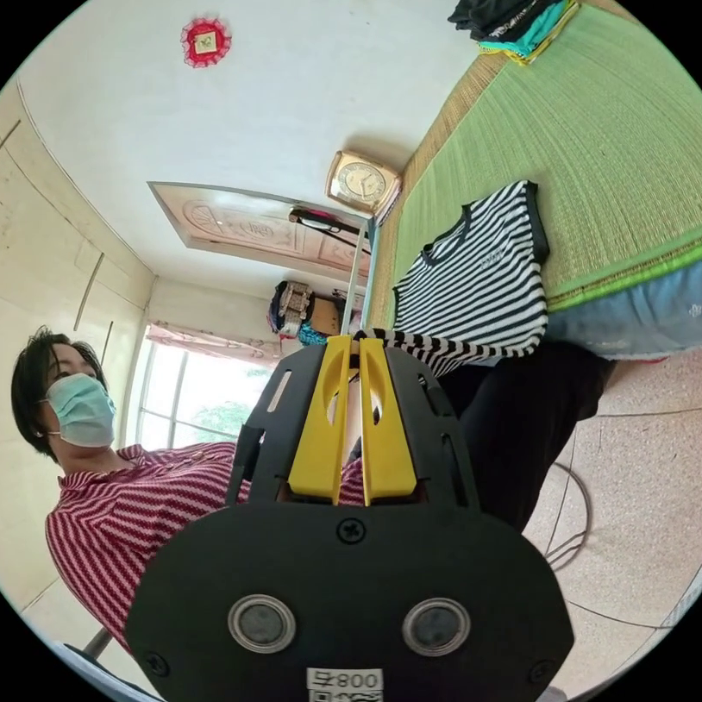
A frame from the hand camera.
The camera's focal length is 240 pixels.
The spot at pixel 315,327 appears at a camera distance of 2.9 m.
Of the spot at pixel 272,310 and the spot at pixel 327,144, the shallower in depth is the spot at pixel 327,144.
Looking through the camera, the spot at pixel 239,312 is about 3.3 m away.
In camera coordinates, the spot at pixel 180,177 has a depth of 1.2 m.
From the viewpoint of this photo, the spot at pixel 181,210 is 1.6 m away.
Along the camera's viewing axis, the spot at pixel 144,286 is 2.8 m out.
